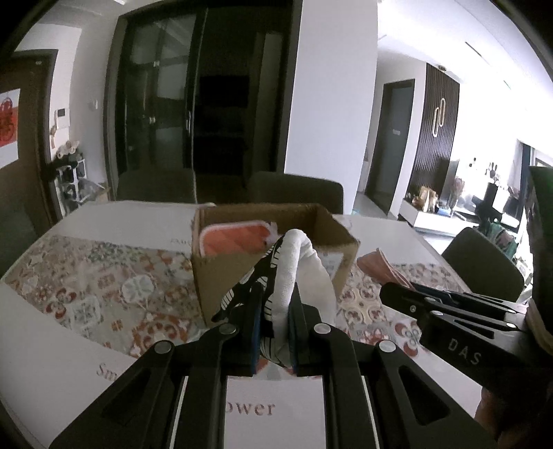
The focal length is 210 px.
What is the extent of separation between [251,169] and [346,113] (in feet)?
2.86

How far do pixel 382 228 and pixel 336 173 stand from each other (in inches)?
36.77

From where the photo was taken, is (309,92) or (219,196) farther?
(219,196)

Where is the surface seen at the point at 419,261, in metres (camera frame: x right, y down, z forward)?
(0.449, 0.083, 0.544)

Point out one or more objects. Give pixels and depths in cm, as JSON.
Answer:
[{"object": "white cloth", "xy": [304, 273], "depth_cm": 13.9}]

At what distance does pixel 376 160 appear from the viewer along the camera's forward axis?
130.11 inches

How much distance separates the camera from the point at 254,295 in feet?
0.34

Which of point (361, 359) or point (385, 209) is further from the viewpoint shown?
point (385, 209)

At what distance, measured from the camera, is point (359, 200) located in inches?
129.63

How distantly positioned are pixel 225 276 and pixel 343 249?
0.542ft

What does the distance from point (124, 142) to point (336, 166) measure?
5.936ft

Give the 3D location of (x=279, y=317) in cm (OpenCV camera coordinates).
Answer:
(0.3, 3.8, 9.4)

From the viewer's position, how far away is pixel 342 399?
45mm

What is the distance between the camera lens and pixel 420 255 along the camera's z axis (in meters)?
0.57

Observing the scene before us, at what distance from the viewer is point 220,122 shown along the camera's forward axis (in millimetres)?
1471

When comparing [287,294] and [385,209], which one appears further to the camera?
[385,209]

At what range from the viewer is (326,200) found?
0.78m

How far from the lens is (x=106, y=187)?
4.856 ft
